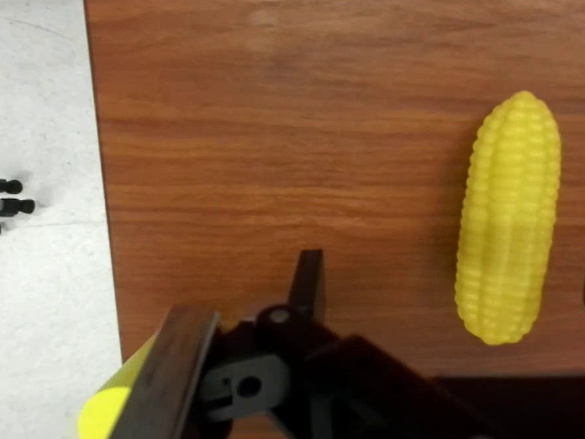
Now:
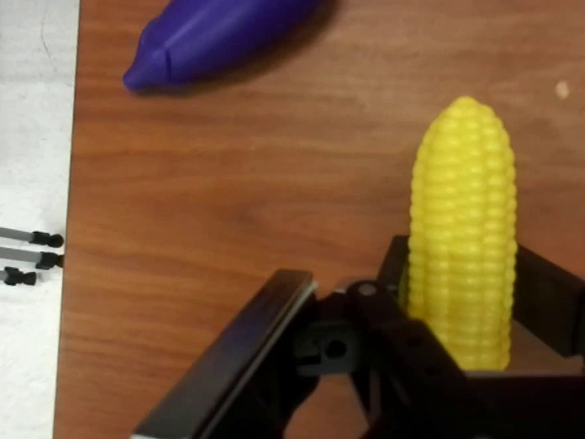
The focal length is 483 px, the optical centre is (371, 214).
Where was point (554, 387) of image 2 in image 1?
on the gripper
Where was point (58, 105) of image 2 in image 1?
out of view
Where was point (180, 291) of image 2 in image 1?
[224, 156]
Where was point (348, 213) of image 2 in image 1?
[386, 58]
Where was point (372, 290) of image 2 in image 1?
on the gripper
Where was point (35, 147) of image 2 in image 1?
out of view
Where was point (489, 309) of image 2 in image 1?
moved
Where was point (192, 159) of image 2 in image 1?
[219, 17]
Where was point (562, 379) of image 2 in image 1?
on the gripper
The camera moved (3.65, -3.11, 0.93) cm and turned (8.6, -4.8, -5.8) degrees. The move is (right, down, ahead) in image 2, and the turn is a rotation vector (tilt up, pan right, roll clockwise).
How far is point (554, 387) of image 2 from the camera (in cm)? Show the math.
In image 1: it moves with the camera, so can't triangulate
Depth by eye ≈ 9.3 cm
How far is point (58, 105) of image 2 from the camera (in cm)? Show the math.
In image 1: out of view, so can't triangulate
Depth by eye ≈ 107.7 cm
